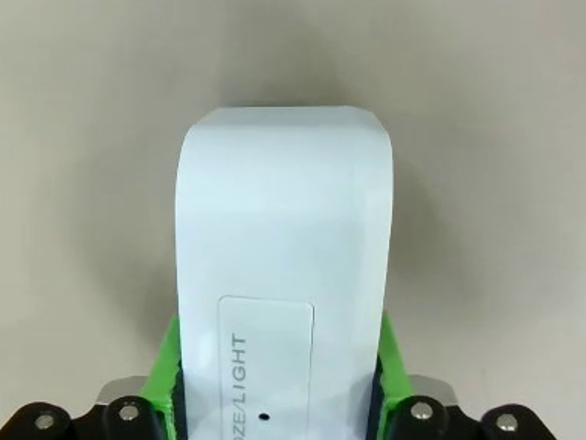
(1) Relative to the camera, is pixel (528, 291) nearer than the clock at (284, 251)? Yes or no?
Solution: No
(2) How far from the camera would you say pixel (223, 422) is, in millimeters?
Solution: 124 millimeters
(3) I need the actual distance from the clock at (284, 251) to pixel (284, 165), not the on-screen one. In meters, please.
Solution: 0.017 meters
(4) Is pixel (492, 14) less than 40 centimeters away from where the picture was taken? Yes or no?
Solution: Yes
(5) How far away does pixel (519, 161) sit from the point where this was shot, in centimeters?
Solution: 18.7 centimeters
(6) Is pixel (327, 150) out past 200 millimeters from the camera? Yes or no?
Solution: No
